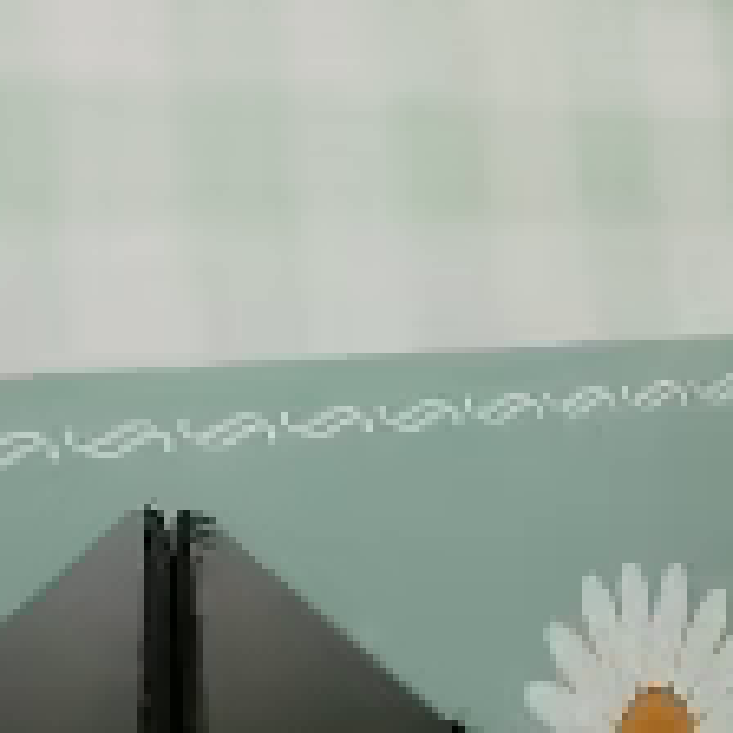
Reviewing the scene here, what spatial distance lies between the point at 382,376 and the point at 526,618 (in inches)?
3.44

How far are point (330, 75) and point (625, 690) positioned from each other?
0.690 ft

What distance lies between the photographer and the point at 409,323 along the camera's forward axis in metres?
0.47

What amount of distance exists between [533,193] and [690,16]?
105 mm

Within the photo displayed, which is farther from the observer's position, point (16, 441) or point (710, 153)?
point (710, 153)

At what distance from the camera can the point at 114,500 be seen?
401 millimetres

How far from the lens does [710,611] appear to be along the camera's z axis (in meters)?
0.53

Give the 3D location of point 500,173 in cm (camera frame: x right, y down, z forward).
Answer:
(4.1, -6.0, 49.5)

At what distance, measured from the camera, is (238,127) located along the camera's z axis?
0.44 meters

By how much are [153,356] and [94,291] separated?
2.4 centimetres

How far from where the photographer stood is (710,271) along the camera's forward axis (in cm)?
54.9

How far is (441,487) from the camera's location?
46.7 cm

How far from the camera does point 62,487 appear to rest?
1.286ft

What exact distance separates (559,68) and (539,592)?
16.8cm

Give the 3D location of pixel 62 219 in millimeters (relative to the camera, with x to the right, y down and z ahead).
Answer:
(-78, -38, 399)

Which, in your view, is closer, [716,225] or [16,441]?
[16,441]

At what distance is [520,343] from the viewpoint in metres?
0.49

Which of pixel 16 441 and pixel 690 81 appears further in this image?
pixel 690 81

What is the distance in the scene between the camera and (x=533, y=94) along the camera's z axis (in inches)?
19.98

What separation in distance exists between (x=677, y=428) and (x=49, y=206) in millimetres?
234

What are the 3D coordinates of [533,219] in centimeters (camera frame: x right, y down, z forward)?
(5.2, -4.6, 50.2)
